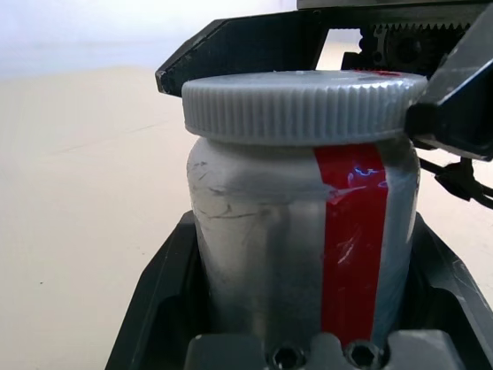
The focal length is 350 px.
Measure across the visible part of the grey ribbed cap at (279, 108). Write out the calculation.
Actual span ≈ 4.7 cm
Edges: (183, 108), (408, 108)
Span in the image = 408 - 183 = 225 px
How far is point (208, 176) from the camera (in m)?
0.074
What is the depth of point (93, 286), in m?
0.232
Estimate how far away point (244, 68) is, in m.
0.133
